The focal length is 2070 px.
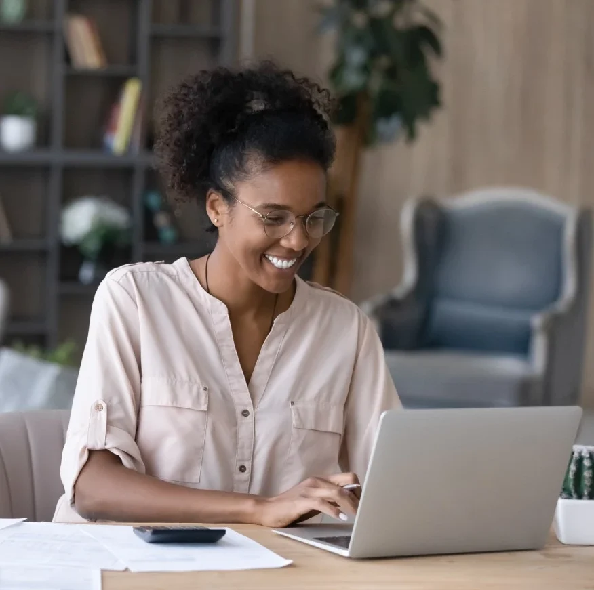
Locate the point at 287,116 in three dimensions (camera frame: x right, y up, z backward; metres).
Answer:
(-0.02, 0.30, -3.51)

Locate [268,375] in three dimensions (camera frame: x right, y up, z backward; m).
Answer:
(-0.05, -0.13, -3.44)

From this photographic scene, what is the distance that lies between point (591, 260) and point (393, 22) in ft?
4.73

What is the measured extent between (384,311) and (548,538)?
6449 millimetres

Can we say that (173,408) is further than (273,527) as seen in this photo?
Yes

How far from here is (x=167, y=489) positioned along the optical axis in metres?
3.00

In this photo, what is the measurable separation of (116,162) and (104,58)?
2.26 feet

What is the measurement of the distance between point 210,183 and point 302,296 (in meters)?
0.26

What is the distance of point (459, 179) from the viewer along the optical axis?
1209 centimetres

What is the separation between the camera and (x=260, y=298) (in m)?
3.57

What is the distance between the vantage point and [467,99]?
39.4ft

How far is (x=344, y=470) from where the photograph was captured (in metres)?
3.68

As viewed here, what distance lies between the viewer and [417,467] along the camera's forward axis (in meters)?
2.35

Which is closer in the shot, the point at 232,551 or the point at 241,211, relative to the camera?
the point at 232,551

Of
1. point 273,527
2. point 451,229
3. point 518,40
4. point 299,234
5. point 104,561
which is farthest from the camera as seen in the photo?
point 518,40

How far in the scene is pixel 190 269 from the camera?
354 centimetres

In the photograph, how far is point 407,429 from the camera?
2.30m

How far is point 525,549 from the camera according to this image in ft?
8.56

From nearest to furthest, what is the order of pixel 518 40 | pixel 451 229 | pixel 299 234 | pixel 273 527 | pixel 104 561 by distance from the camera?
pixel 104 561 → pixel 273 527 → pixel 299 234 → pixel 451 229 → pixel 518 40

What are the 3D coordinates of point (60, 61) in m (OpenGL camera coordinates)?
(-1.13, 1.12, -9.95)

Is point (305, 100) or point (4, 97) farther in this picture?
point (4, 97)

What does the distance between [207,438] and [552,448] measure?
93 centimetres

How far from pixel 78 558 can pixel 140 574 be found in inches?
5.0
